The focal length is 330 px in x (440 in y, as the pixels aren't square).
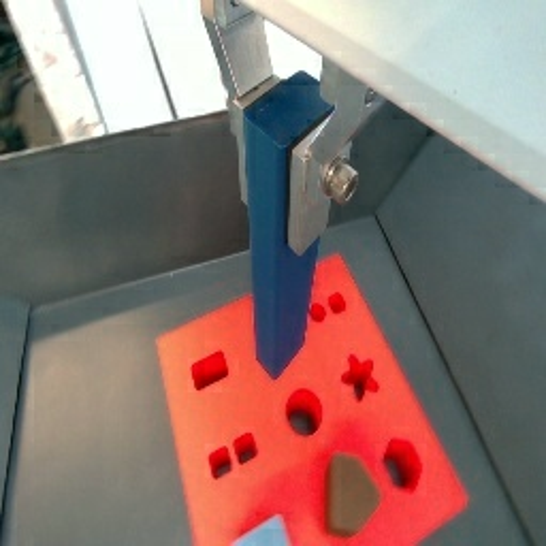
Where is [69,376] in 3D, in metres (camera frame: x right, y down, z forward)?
(-0.235, 0.092, 0.392)

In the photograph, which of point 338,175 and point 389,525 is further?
point 389,525

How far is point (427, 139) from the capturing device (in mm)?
462

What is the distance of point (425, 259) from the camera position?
0.439 metres

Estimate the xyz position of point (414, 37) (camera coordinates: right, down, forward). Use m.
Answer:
(0.030, -0.036, 0.067)

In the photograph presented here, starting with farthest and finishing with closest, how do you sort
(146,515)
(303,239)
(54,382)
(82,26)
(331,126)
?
(54,382), (82,26), (146,515), (303,239), (331,126)

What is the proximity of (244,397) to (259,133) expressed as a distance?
0.827 ft

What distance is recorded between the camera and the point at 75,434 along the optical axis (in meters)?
0.363

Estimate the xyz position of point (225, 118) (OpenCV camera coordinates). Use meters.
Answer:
(-0.048, -0.133, 0.379)

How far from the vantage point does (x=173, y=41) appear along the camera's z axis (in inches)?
15.40

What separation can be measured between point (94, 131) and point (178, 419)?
273 millimetres

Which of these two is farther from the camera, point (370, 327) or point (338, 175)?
point (370, 327)

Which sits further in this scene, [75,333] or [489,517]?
[75,333]

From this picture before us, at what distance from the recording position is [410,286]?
0.451 meters

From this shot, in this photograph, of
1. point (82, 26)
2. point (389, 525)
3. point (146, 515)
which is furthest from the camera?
point (82, 26)

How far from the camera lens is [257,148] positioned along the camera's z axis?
12.4 cm

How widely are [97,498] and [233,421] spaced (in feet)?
0.508

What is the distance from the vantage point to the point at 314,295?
1.274 feet

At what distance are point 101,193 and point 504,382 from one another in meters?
0.472

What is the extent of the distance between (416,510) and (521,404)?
152 millimetres

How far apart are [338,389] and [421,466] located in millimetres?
90

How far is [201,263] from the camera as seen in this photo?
1.535 feet

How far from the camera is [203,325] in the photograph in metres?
0.370
